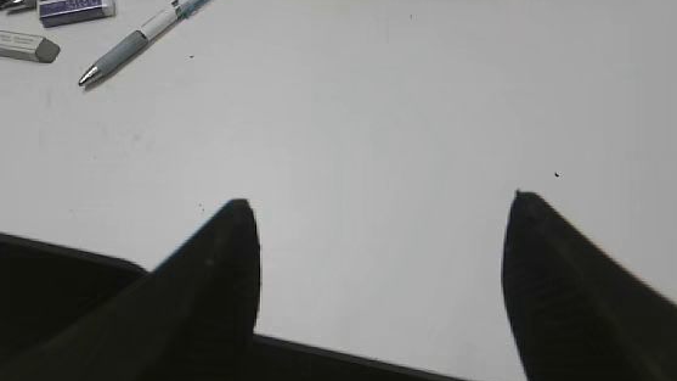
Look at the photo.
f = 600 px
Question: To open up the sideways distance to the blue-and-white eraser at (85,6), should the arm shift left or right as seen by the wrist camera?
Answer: right

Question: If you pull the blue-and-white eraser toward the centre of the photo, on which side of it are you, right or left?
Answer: right

